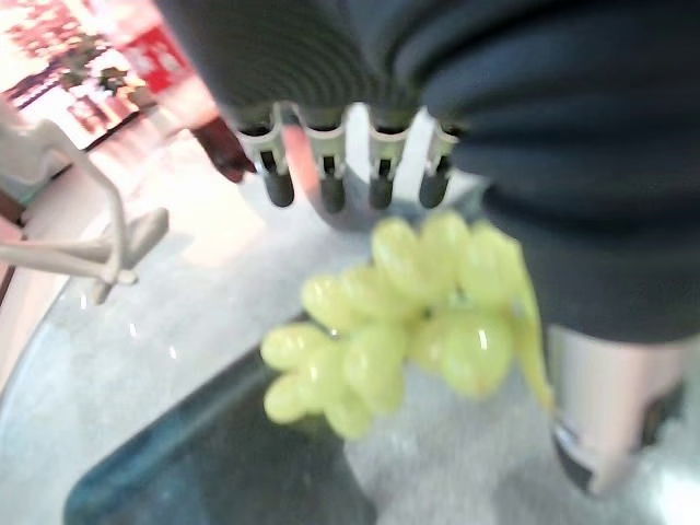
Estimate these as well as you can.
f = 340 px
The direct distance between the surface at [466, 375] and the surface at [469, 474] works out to 1.7 inches.
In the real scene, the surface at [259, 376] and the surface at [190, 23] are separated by 6.8 inches, point to point.
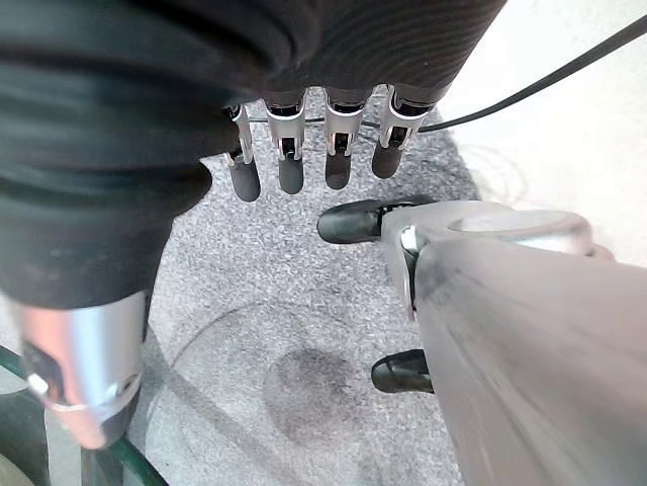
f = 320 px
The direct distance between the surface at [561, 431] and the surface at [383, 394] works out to 22.7 inches.
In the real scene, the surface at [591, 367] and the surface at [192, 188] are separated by 4.5 inches, point to point.
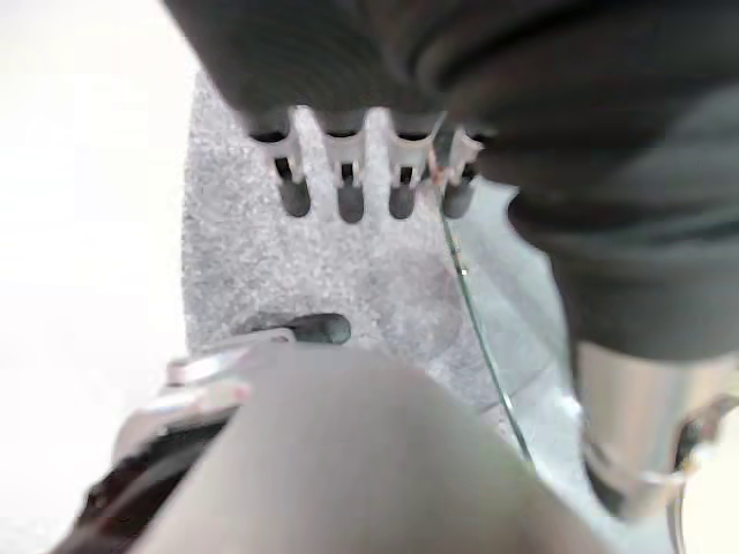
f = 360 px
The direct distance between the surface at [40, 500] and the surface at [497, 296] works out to 34.5 inches.
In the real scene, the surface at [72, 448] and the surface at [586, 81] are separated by 32.0 inches, point to point.
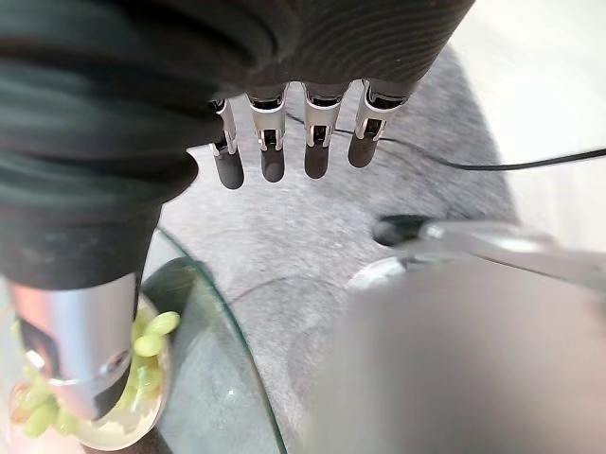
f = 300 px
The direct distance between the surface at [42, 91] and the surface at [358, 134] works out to 5.5 inches.
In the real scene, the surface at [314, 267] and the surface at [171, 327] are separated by 16.6 inches, point to point.
